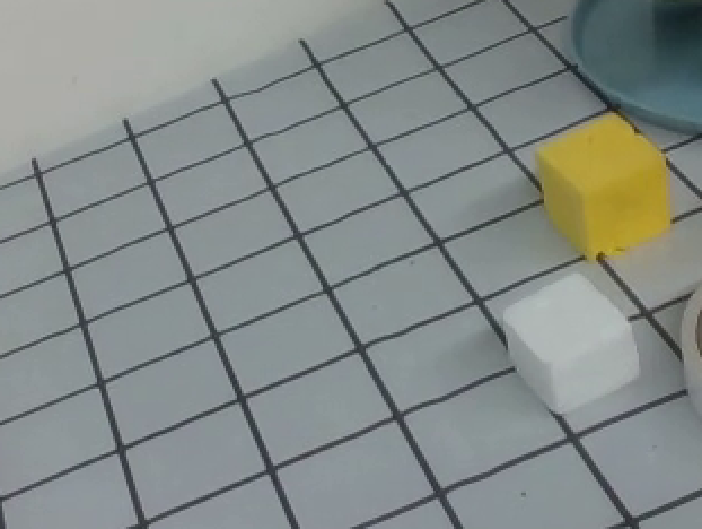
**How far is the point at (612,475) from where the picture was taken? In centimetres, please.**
43.6 cm

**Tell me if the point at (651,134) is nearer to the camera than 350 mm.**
no

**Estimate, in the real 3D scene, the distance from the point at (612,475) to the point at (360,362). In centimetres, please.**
10.9 cm

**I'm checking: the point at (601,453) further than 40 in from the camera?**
no

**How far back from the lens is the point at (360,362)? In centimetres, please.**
50.4 cm

